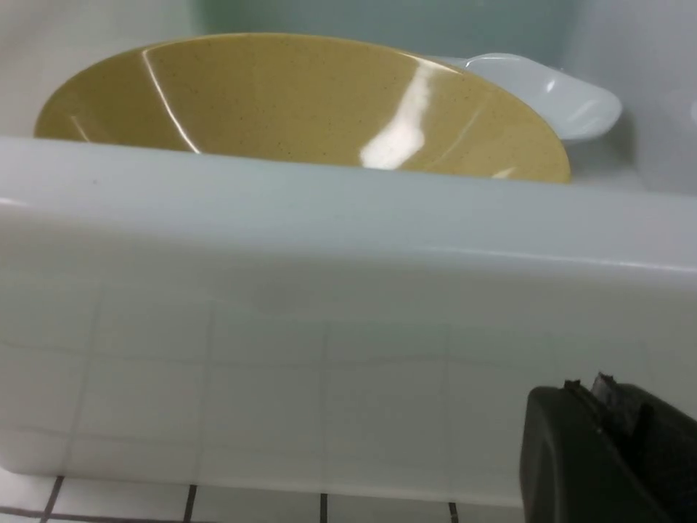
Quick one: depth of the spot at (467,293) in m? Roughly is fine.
0.13
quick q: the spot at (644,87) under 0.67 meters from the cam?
yes
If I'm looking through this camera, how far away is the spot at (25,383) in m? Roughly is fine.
0.19
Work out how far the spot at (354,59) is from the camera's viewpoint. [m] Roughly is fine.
0.37
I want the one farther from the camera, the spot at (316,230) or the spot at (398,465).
spot at (398,465)
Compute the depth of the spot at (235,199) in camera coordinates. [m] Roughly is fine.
0.13
